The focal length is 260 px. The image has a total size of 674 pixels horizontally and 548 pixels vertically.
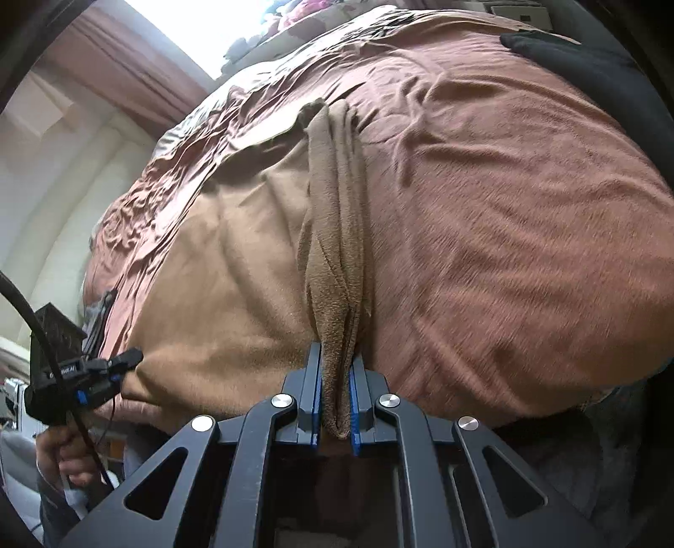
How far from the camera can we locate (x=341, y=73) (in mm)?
376

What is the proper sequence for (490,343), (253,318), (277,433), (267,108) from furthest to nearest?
(267,108) → (253,318) → (490,343) → (277,433)

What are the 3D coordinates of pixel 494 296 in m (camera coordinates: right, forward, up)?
(0.078, 0.109, -0.008)

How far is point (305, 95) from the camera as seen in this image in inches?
16.19

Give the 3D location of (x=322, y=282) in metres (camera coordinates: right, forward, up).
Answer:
(-0.004, 0.124, -0.001)

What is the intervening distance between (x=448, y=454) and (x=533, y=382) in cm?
6.0

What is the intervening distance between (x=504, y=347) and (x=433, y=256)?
0.202 feet

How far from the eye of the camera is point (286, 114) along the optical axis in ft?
1.307

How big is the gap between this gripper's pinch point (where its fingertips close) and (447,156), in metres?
0.150

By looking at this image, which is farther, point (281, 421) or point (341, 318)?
point (341, 318)

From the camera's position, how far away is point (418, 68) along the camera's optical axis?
0.814 feet

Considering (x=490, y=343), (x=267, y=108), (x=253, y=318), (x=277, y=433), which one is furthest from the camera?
(x=267, y=108)

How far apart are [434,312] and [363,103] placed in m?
0.267

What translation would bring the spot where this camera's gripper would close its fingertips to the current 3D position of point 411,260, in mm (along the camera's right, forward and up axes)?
(43, 15, 47)

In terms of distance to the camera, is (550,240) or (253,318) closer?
(550,240)

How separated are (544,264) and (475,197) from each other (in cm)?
6.0

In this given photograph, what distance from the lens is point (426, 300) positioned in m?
0.131

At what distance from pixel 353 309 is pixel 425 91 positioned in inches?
9.49

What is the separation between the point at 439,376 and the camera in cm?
11.8

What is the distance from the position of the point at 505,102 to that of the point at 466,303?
188mm

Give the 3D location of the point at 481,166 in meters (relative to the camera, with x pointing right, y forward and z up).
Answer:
(0.098, 0.142, 0.074)

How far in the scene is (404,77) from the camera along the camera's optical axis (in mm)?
254

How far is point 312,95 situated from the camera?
15.33 inches

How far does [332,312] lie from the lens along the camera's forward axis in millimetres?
117

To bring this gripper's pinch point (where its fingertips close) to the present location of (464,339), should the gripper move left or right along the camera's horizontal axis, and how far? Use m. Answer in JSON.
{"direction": "right", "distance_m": 0.061}

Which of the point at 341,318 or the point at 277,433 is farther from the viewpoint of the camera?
the point at 341,318

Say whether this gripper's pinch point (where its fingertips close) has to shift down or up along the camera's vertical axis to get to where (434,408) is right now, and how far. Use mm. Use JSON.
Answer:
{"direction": "down", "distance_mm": 29}
